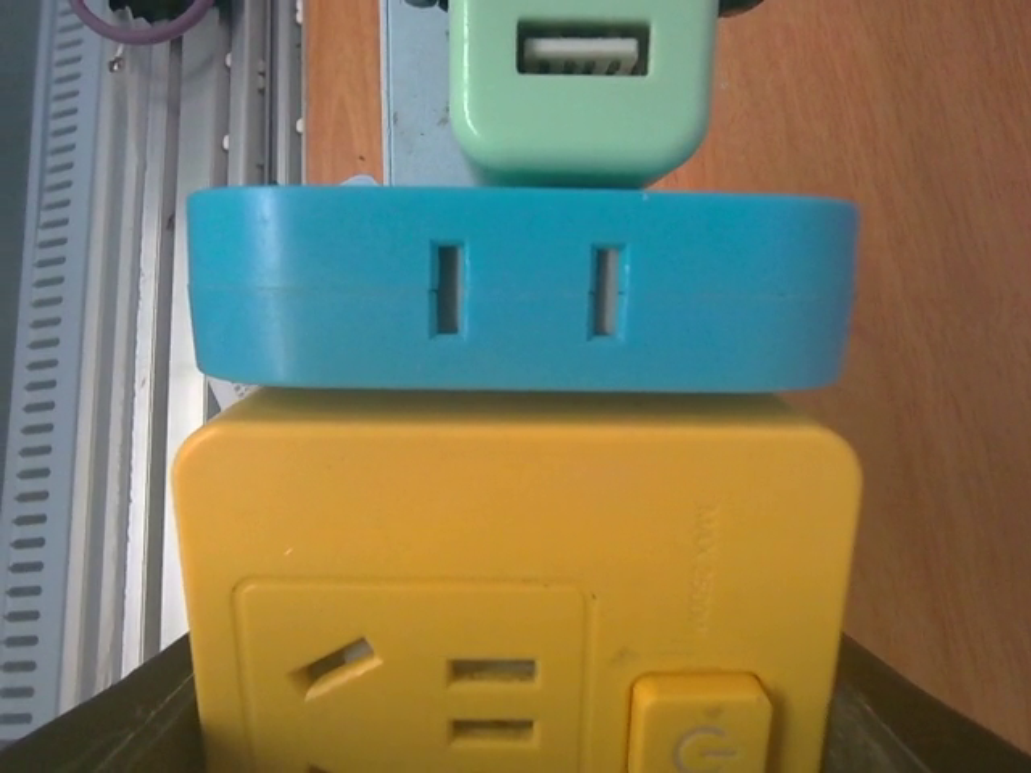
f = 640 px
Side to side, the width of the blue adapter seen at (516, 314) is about sixteen millimetres.
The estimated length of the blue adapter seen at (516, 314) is fifty-eight millimetres.
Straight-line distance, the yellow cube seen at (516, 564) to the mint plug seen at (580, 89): forty-five millimetres.
